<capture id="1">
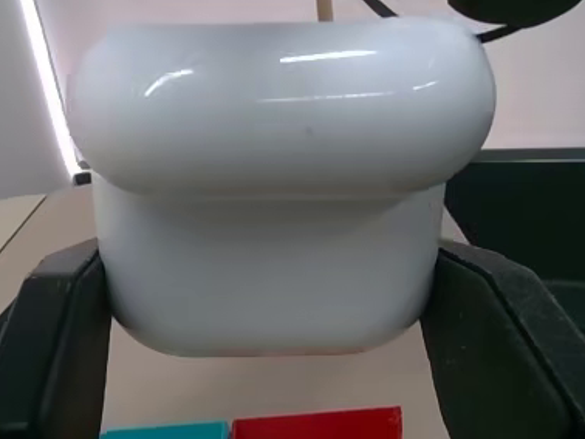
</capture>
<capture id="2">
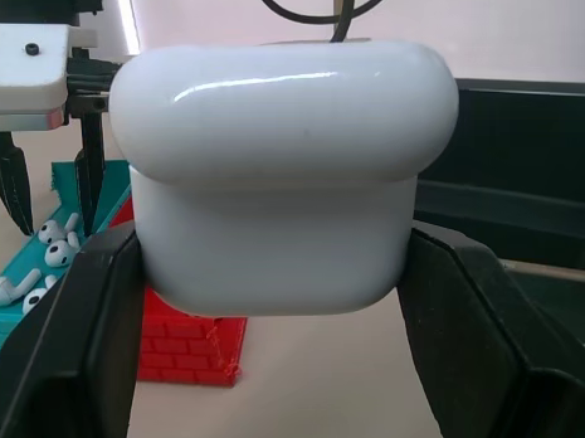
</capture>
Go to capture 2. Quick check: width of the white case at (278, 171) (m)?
0.045
